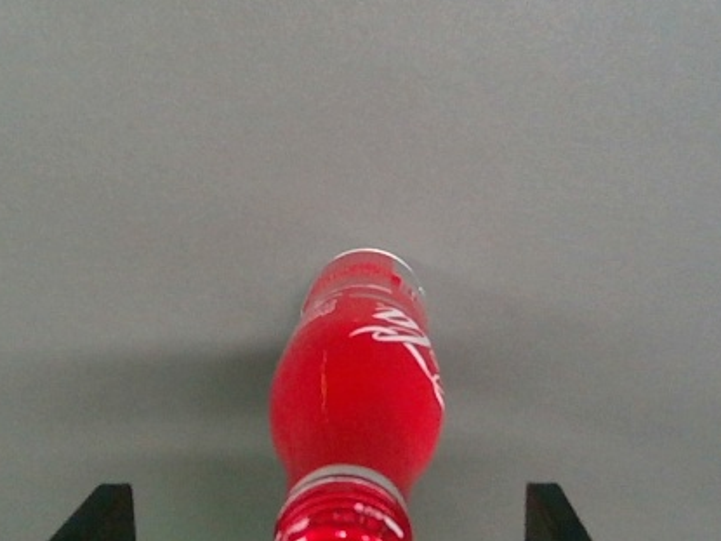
| distance camera to the point at [381, 86] | 28.2 centimeters |
| straight-line distance the point at [673, 320] to the point at [476, 529] | 13.9 centimeters |
| the point at [673, 320] range from camera | 30.7 centimeters |
| real distance the point at [405, 33] to the point at [487, 280] | 11.3 centimeters |
